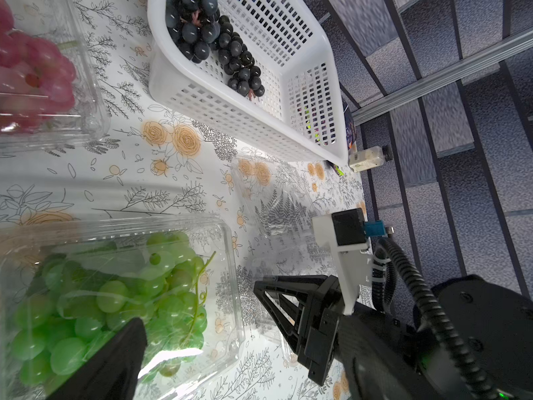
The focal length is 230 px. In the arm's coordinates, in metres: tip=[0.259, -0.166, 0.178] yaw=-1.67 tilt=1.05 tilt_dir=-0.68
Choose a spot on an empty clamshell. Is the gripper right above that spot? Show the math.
Empty clamshell: at (276, 201)
Spot straight below the gripper: (151, 309)
Offset right in the picture ≈ 0.233 m
Offset up in the picture ≈ 0.145 m
Picture right, in the arm's axes = (cos(yaw), sin(yaw)) = (cos(-1.67), sin(-1.67)) = (-0.099, -0.995)
Picture up, in the arm's axes = (-sin(yaw), cos(yaw)) = (0.995, -0.099)
Move = offset right · picture right + offset up · picture up = 0.233 · (-0.099, -0.995) + 0.145 · (0.995, -0.099) = (0.121, -0.246) m
Goal = tip + move = (0.259, -0.166) + (0.121, -0.246) = (0.380, -0.412) m
Distance to move = √(0.121² + (-0.246)²) = 0.274 m
Lined up (within 0.02 m)? 0.274 ≥ 0.02, so no
